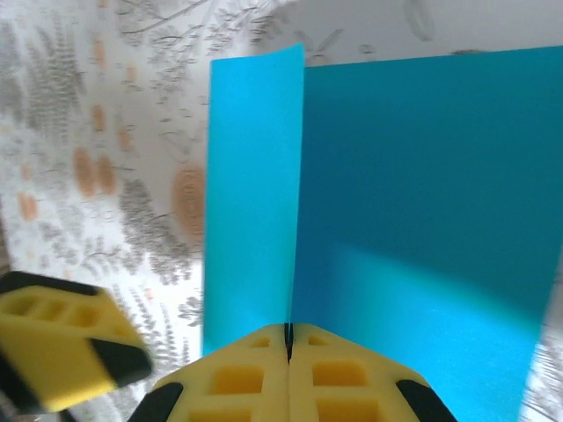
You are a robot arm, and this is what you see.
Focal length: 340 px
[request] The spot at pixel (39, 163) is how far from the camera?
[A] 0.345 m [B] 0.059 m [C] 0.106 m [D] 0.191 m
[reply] A
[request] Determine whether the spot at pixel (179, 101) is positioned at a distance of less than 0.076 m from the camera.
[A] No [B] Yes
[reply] A
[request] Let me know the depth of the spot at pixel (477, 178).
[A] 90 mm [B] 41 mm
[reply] A
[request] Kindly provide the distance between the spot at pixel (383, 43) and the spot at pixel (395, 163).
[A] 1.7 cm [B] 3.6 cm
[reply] B
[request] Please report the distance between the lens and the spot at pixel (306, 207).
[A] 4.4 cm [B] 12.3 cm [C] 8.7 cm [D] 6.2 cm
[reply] B
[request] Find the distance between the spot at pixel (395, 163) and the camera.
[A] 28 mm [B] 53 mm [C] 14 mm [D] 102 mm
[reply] D
